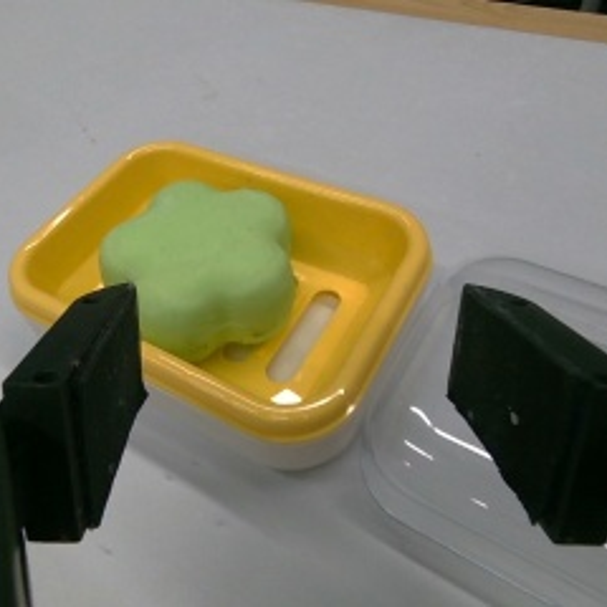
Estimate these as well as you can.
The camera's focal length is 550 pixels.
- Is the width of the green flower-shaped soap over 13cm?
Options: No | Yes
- No
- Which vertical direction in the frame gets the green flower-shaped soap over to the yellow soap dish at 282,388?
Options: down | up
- down
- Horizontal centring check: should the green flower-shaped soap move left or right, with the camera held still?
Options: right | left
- right
